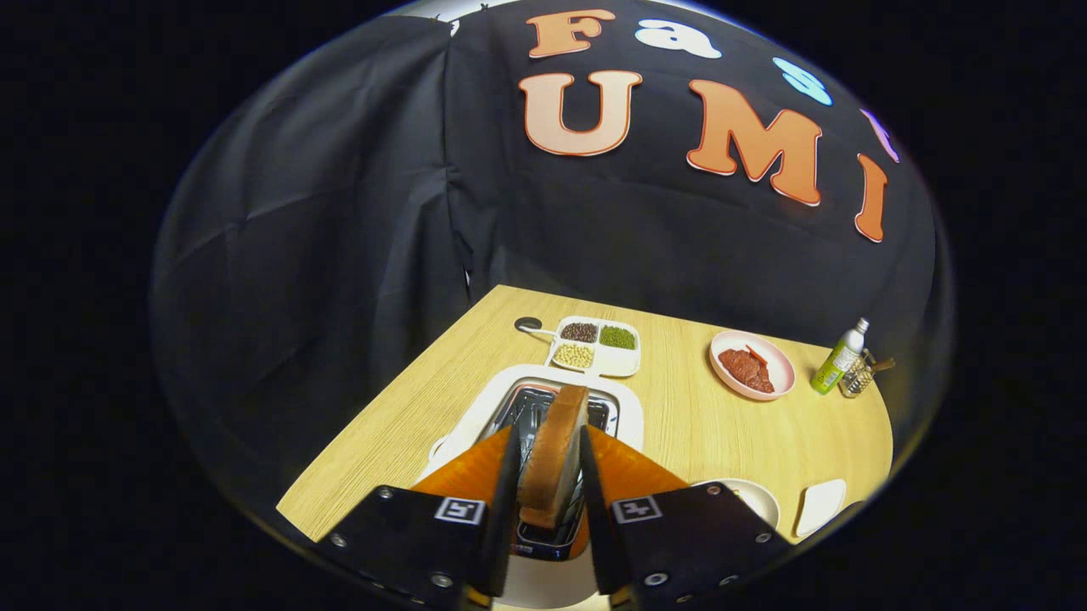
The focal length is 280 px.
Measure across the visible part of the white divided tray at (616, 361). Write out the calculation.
Physical size ≈ 15.8 cm
Edge pixels: (552, 341), (640, 352)
Size in pixels = sqrt((640 - 552)^2 + (352 - 341)^2) = 89 px
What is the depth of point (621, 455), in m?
0.105
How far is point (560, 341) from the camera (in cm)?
48.7
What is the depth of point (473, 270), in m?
0.903
